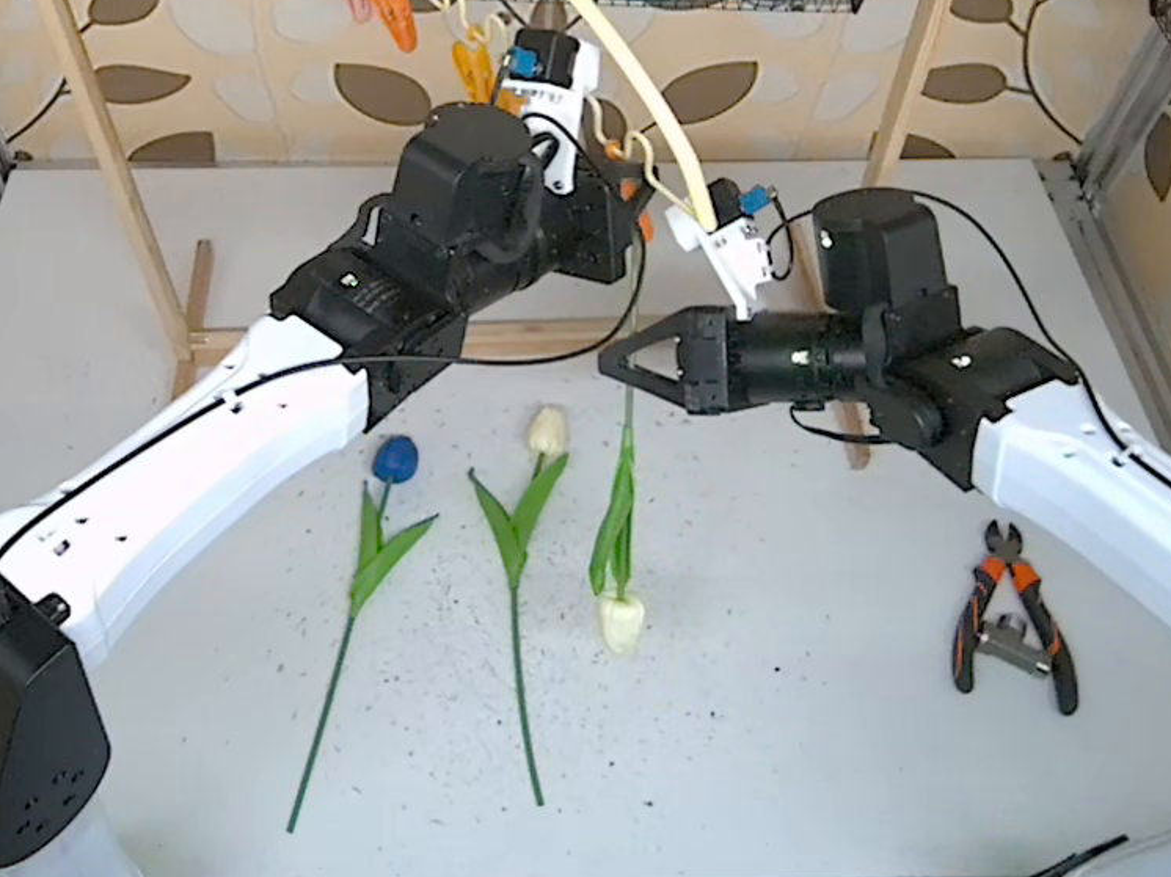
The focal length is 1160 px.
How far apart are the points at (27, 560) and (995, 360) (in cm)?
48.5
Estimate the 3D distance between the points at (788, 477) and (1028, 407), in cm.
43.7
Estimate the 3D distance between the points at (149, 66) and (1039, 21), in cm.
87.9
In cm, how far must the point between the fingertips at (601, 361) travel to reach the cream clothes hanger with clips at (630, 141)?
15.8
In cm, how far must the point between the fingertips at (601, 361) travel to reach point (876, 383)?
19.9
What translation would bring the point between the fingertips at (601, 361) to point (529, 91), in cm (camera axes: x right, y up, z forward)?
-5.4, 16.4, -11.3
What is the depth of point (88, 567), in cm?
46.1
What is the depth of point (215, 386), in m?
0.531
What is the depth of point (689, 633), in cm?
91.3
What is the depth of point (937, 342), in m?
0.655
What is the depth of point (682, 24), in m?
1.123
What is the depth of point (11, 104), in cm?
120.7
